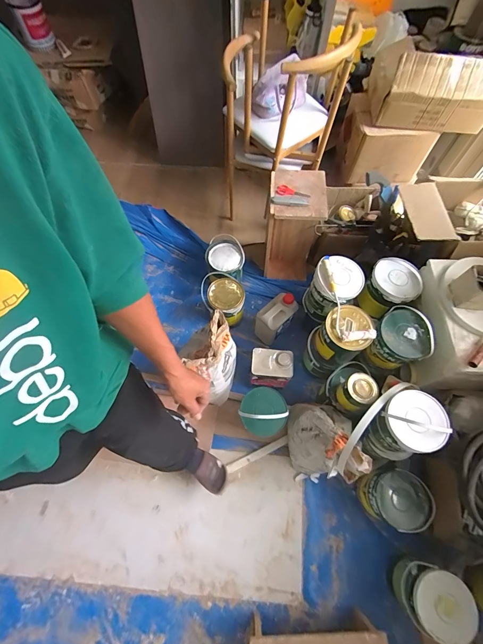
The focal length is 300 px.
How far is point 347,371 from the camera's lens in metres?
1.216

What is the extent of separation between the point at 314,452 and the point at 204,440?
0.456 meters

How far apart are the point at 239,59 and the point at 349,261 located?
3.591 ft

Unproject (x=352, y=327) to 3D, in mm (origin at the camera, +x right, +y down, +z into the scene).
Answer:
(390, 18, 1068)

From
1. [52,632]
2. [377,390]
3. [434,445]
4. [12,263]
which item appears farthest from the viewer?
[52,632]

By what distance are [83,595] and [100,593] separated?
7.1 cm

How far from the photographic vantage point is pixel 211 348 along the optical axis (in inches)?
41.32

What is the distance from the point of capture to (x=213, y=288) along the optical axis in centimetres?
140.9

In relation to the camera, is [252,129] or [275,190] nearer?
[275,190]

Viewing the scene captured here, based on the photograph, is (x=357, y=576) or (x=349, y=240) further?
(x=349, y=240)

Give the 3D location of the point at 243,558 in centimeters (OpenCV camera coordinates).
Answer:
(0.7, 93.2, 119.9)

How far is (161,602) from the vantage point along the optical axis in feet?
3.941

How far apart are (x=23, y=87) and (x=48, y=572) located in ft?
5.540

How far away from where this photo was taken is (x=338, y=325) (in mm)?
1077

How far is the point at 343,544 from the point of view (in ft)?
3.920

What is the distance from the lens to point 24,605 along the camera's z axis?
1.203 meters

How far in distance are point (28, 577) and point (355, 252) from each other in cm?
197.1

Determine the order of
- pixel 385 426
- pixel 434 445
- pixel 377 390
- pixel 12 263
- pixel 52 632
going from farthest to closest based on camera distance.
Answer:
pixel 52 632, pixel 377 390, pixel 385 426, pixel 434 445, pixel 12 263

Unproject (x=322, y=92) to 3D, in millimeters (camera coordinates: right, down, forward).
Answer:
(414, -1180, 1561)

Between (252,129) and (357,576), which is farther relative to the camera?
(252,129)

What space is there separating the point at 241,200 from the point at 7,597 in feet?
7.492

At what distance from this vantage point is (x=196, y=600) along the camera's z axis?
118.3cm

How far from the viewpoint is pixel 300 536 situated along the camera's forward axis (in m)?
1.230
